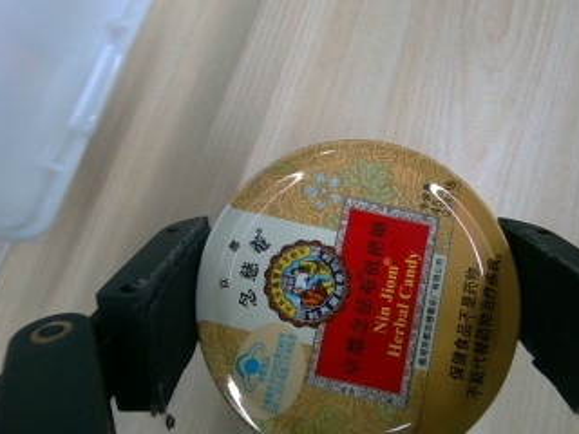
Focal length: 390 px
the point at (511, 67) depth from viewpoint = 0.148m
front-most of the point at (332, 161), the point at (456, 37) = the point at (332, 161)
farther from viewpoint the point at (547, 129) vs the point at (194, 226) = the point at (547, 129)
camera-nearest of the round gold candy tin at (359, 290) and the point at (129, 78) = the round gold candy tin at (359, 290)
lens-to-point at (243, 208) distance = 0.083m
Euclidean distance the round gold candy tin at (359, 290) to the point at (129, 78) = 0.118m
